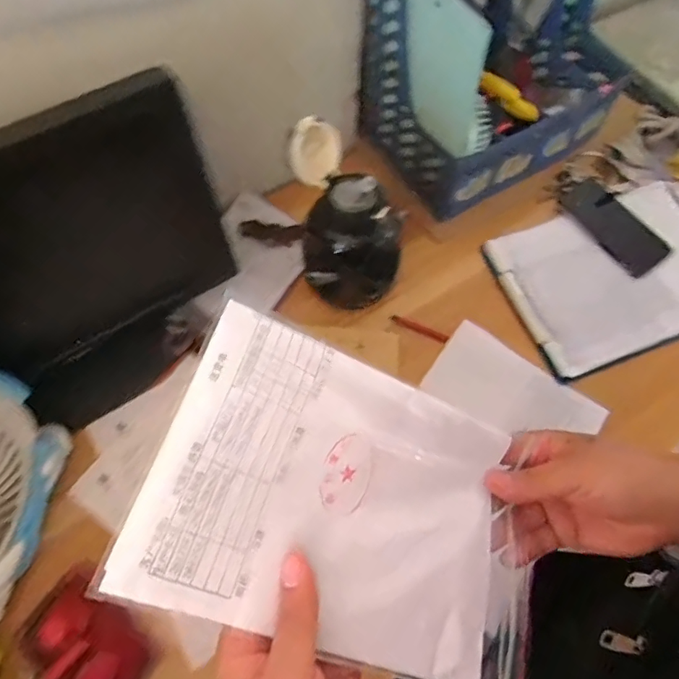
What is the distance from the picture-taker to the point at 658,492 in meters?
0.322

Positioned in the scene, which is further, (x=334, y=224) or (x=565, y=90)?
(x=565, y=90)

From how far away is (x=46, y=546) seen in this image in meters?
0.597

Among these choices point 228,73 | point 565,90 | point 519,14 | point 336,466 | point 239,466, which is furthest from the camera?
point 565,90

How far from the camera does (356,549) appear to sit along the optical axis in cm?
30.3

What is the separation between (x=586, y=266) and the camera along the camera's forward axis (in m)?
0.738

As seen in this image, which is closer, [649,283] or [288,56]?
[288,56]

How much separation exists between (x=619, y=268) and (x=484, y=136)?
0.946ft

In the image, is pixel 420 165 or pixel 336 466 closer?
pixel 336 466

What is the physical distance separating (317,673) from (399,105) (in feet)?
2.107

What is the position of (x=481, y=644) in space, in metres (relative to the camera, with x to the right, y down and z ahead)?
(0.082, 0.175, 0.310)

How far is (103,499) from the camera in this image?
0.601 meters

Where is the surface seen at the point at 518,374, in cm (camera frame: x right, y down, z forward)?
(22.8, 4.4, 66.4)

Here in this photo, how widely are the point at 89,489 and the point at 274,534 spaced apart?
406 millimetres

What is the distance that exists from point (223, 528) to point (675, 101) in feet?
3.448

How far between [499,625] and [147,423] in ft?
1.520

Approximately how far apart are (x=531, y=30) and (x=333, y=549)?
2.440ft

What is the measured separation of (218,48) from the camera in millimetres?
518

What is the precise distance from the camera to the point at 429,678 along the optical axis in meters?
0.292

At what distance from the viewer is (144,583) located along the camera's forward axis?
24.7cm

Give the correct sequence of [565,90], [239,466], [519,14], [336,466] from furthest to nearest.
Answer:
[565,90], [519,14], [336,466], [239,466]

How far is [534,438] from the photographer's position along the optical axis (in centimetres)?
35.7

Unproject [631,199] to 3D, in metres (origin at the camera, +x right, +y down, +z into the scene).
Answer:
(0.439, -0.212, 0.761)
